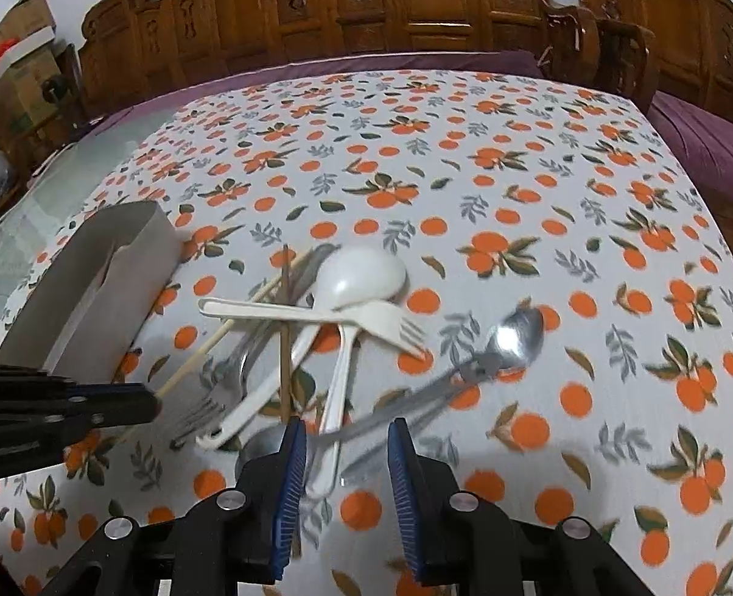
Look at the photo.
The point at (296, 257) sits 284 mm from the camera.
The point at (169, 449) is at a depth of 196 mm.
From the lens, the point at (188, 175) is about 420 mm away.
